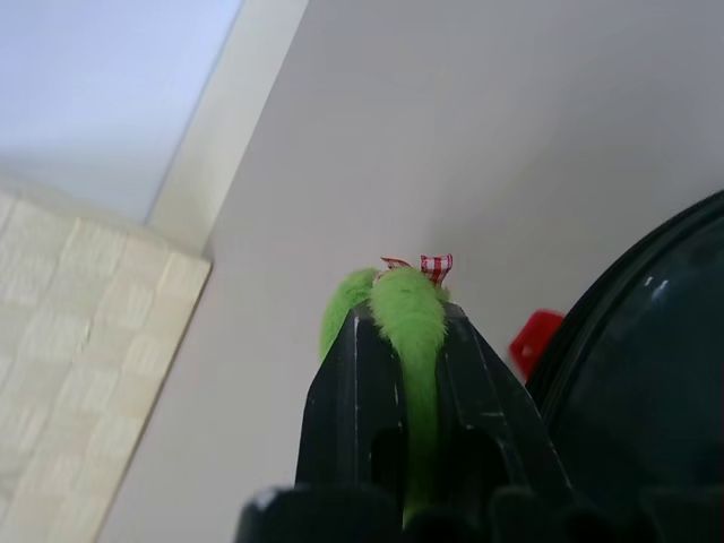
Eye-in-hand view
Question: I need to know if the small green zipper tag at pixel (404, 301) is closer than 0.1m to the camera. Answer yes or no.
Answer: Yes

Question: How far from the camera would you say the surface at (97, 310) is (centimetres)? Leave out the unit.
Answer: 30.0

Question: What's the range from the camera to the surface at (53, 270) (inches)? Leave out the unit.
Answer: 10.9

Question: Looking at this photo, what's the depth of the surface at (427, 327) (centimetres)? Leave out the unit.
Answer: 7.2

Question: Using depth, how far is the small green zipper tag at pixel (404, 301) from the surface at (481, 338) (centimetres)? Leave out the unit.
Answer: 1.4

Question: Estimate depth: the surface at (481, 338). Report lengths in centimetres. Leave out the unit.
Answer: 7.5

